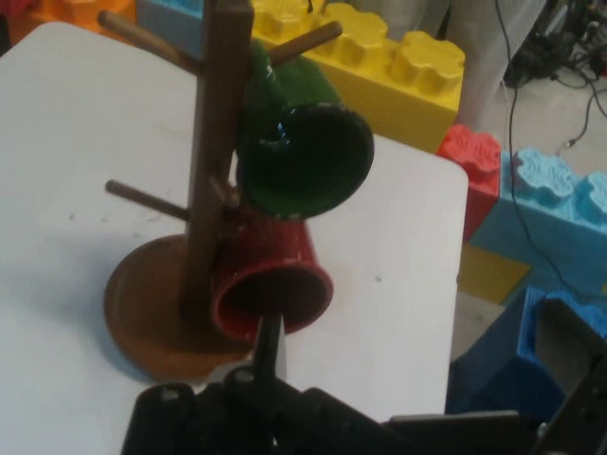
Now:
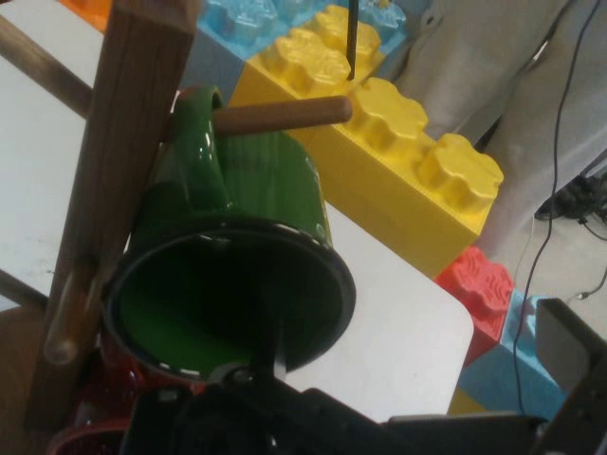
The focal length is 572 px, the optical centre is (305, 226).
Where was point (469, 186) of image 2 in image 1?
[438, 71]
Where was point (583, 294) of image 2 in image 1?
[570, 142]
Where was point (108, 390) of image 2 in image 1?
[238, 255]
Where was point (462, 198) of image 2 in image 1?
[434, 84]
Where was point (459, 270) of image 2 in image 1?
[450, 147]
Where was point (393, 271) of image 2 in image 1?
[394, 153]
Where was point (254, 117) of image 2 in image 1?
[291, 48]
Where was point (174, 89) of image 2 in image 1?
[248, 45]
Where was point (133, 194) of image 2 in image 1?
[234, 115]
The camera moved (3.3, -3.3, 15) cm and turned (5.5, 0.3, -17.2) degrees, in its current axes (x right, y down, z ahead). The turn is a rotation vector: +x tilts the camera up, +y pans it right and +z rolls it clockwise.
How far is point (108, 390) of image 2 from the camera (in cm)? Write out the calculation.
Same point in image 1: (238, 255)
Lens distortion: small
Corrected for the turn = (238, 255) rotated by (-5.5, -0.3, 17.2) degrees = (221, 288)
Shift in x = 221 − 108 = 113 px
Pixels from centre = 221 − 305 = -84 px
Depth = (focal length × move right − pixels from centre × move ahead) ÷ shift = (572 × 3.3 − (-84) × 15) ÷ 113 = (1887.6 − (-1260)) ÷ 113 = 3147.6 ÷ 113 = 27.9 cm
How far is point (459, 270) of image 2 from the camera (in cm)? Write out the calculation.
Same point in image 1: (450, 147)
Lens distortion: small
Corrected for the turn = (450, 147) rotated by (-5.5, -0.3, 17.2) degrees = (455, 247)
Shift in y = 247 − 270 = -23 px
Pixels from centre = 247 − 226 = 21 px
Depth = (focal length × move down − pixels from centre × move ahead) ÷ shift = (572 × (-3.3) − 21 × 15) ÷ (-23) = (-1887.6 − 315) ÷ (-23) = -2202.6 ÷ (-23) = 95.8 cm
